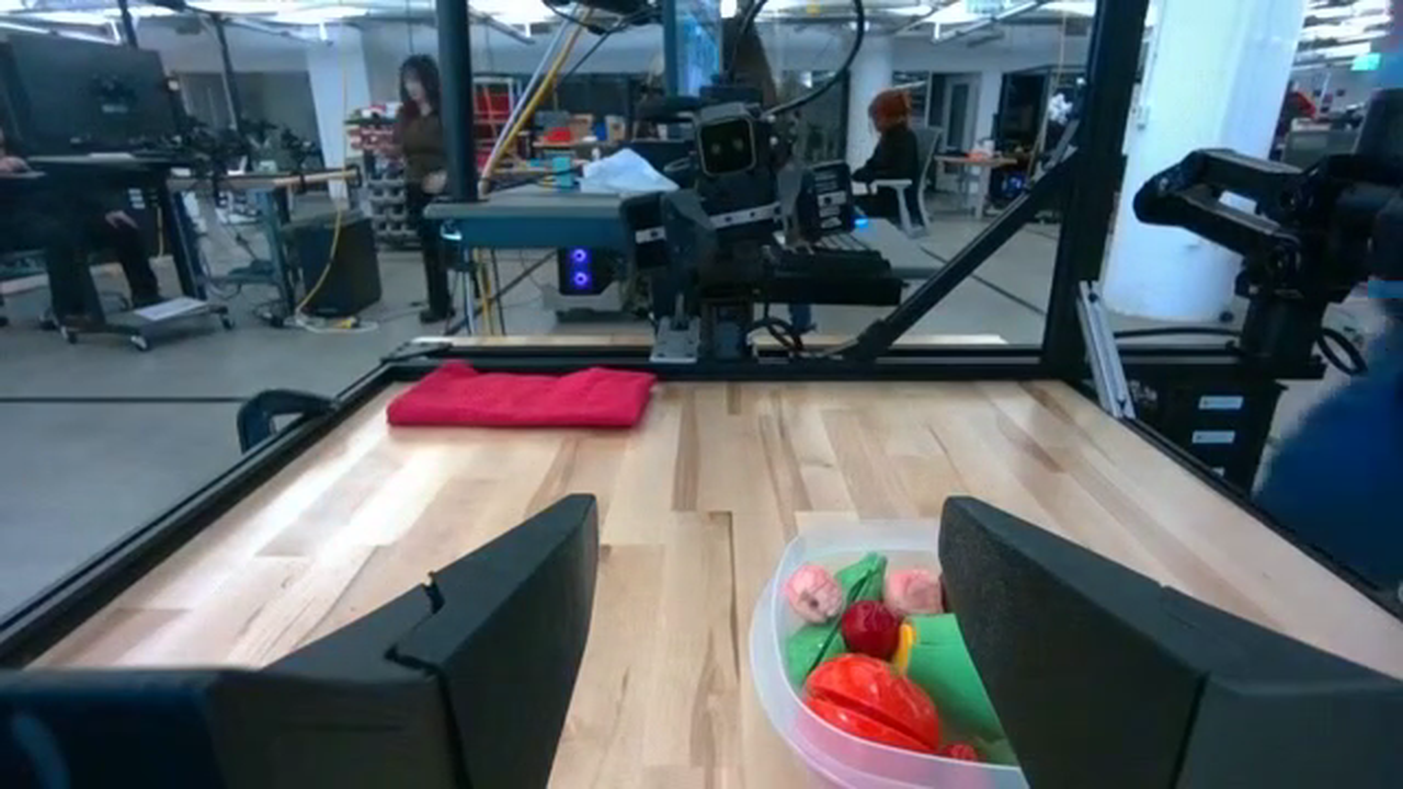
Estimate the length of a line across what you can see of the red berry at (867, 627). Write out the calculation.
Actual size: about 2.6 cm
Opposite edges: (843, 621), (898, 635)
Apparent size = sqrt((898 - 843)^2 + (635 - 621)^2) = 57 px
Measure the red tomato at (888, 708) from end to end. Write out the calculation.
Actual size: about 5.3 cm
Opposite edges: (814, 671), (940, 734)
Apparent size = sqrt((940 - 814)^2 + (734 - 671)^2) = 141 px
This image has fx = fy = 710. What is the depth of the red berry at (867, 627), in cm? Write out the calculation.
Distance = focal length * actual size / apparent size = 710 * 2.6 / 57 = 32.4 cm
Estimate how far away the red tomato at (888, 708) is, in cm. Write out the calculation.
Distance = focal length * actual size / apparent size = 710 * 5.3 / 141 = 26.7 cm
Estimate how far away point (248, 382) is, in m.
3.256
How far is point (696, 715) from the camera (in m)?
0.339
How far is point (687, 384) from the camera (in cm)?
83.1
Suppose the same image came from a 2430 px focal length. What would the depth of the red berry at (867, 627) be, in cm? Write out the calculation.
Distance = focal length * actual size / apparent size = 2430 * 2.6 / 57 = 110.8 cm
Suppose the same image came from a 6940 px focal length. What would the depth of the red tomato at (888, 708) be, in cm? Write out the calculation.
Distance = focal length * actual size / apparent size = 6940 * 5.3 / 141 = 260.9 cm
